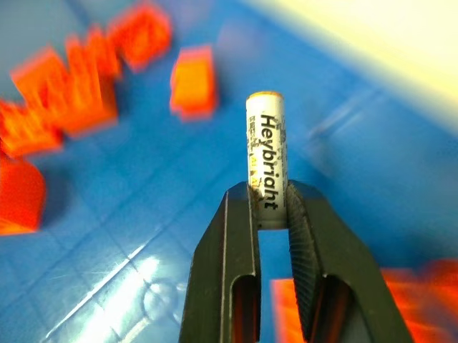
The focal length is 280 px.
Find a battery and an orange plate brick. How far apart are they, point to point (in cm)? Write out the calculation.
Battery: at (266, 138), depth ≈ 9.9 cm
Orange plate brick: at (23, 187), depth ≈ 15.2 cm
Gap across the image ≈ 12.6 cm
Depth gap = 15.2 − 9.9 = 5.3 cm
Distance = √(gap across the image² + depth gap²) = √(12.6² + 5.3²) = 13.7 cm
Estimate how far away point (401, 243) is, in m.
0.130
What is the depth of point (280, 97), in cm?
10.5
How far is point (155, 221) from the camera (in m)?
0.153
